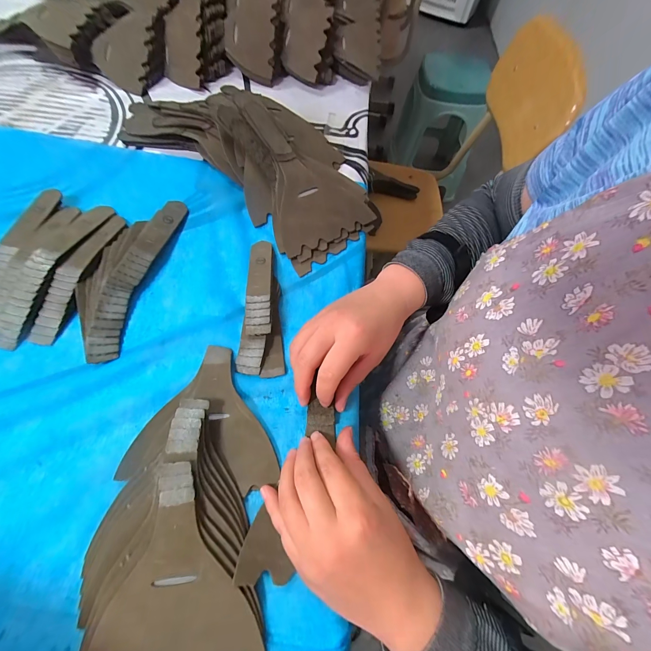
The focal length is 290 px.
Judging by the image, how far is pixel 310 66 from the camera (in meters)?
0.500

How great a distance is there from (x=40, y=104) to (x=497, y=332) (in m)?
0.704

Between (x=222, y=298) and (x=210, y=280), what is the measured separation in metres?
0.029

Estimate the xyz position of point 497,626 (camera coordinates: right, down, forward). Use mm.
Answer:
(122, 213, 208)

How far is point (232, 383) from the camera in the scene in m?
0.288

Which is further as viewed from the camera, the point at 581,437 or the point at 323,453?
the point at 323,453

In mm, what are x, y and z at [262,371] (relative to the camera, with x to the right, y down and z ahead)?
(-63, 46, 295)

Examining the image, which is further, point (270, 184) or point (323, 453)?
point (270, 184)

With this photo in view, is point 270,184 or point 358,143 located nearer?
point 270,184

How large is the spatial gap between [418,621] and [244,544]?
0.440 feet

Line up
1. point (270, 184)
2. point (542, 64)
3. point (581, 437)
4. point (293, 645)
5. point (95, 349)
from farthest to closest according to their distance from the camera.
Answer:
point (542, 64), point (270, 184), point (95, 349), point (293, 645), point (581, 437)

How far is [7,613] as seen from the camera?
0.214 m

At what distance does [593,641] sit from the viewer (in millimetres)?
149

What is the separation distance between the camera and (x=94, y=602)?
0.705 feet

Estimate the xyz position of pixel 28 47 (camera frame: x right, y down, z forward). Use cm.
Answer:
(-50.9, -47.8, 50.3)

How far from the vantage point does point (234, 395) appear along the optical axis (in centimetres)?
27.8

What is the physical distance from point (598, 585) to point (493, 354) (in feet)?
0.425

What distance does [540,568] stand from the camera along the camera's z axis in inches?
6.76

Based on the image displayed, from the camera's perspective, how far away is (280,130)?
0.392 meters

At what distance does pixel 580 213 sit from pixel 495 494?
19.4cm

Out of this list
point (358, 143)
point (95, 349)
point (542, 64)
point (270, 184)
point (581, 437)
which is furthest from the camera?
point (542, 64)

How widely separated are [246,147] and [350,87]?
300mm

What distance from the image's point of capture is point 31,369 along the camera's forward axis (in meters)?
0.284
